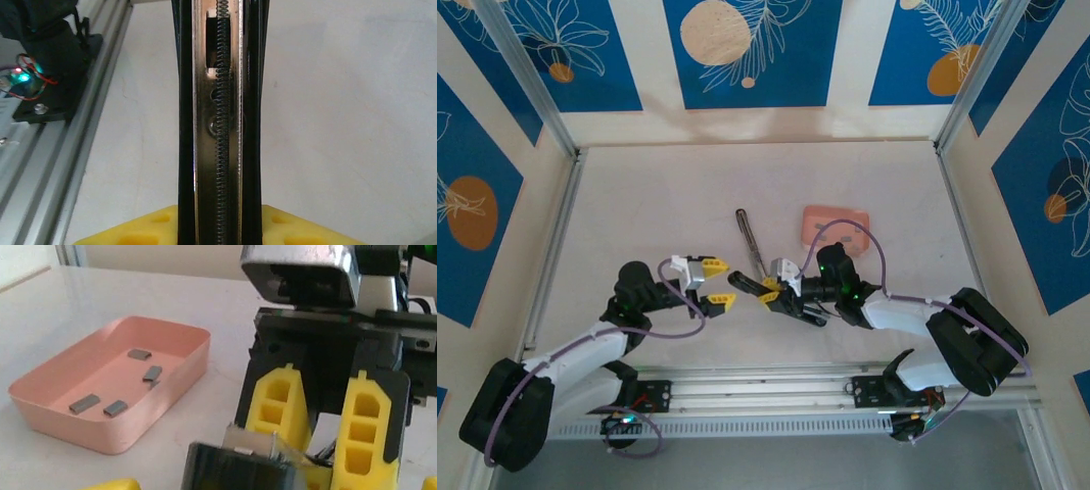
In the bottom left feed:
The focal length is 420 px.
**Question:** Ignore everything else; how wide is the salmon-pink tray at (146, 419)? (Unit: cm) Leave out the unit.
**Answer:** 19.4

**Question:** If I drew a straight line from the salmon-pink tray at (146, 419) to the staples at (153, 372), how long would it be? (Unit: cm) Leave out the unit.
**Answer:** 9.5

